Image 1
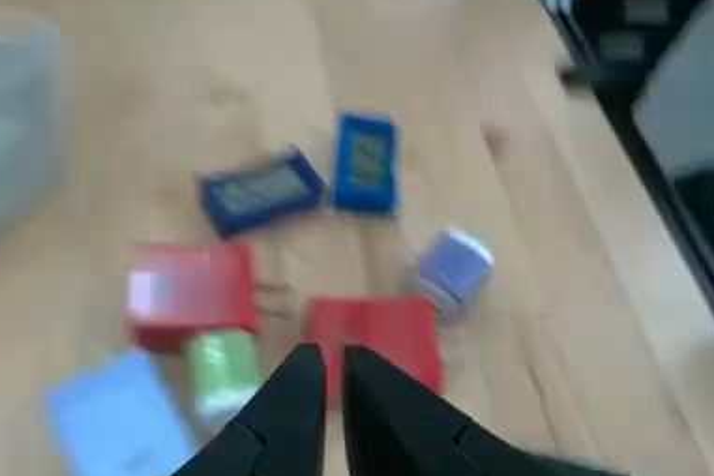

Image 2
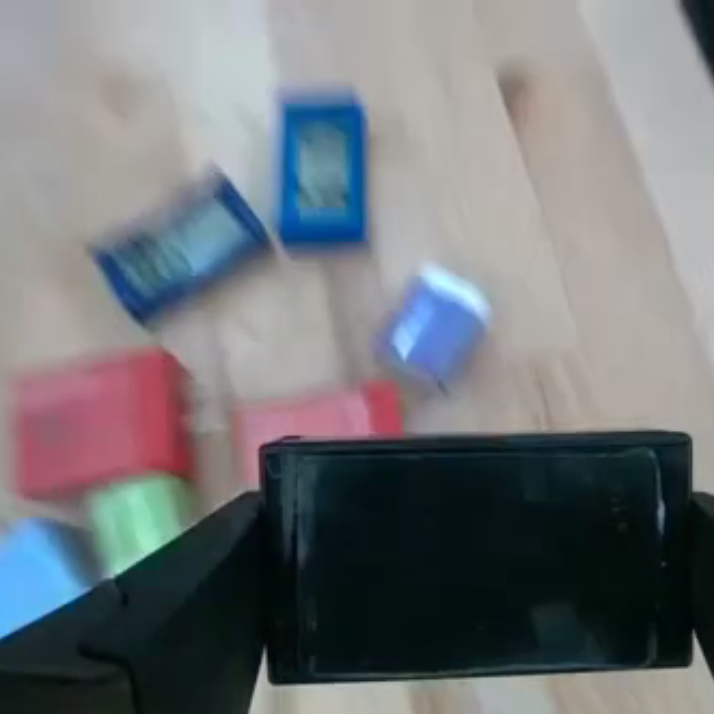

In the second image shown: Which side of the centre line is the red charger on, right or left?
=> left
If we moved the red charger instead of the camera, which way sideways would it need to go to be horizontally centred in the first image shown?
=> right
